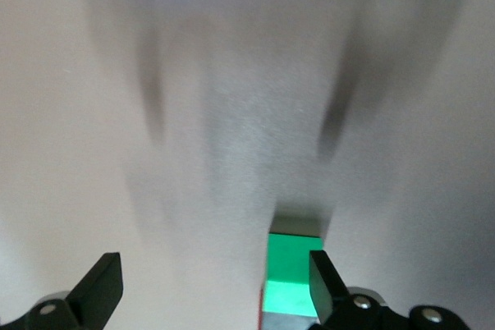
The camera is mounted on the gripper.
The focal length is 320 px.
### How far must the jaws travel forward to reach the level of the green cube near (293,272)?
0.019 m

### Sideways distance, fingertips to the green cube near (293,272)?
0.044 m right

